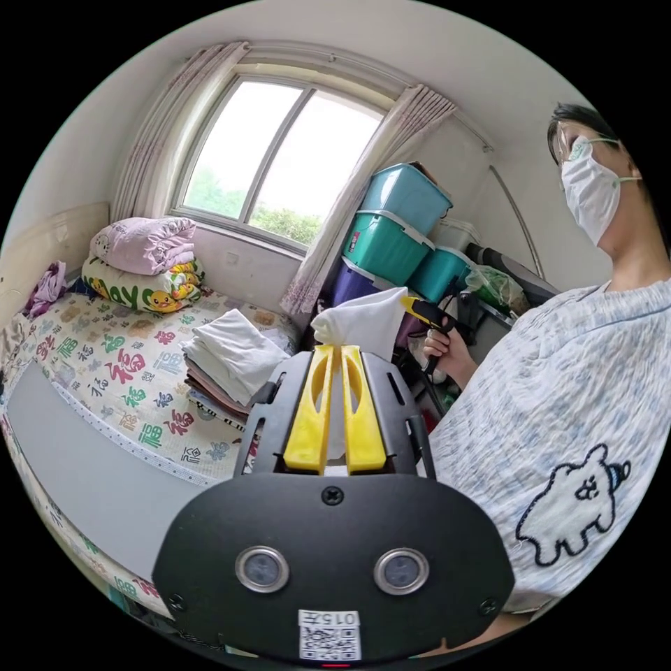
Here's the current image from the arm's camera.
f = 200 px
> Estimate depth: point x=368, y=374. Round it. Write numbers in words.
Ten centimetres.
> I need the actual distance from point x=209, y=226 to point x=401, y=480, not the on-screen one. Round it. Write numbers in words.
One hundred eighty-five centimetres.
> Give an estimate of the distance between point x=368, y=374 and point x=230, y=446. Round it. Write numbers in words.
Eighty-one centimetres.
> If I'm looking through this camera, how far away is point x=219, y=382? Round it. Write numbers in words.
Sixty-eight centimetres.
> Say the depth of point x=401, y=480. Round it. Write numbers in words.
Five centimetres.
> Which of the two, point x=171, y=415 or point x=209, y=226, is further from the camera?
Point x=209, y=226.
> Is the gap between the camera and point x=230, y=446 smaller than 33 centimetres? (Y/N)
N.
> Checking: how far is point x=219, y=382 from point x=171, y=415? Round it. Write numbers in words.
Twenty-seven centimetres.
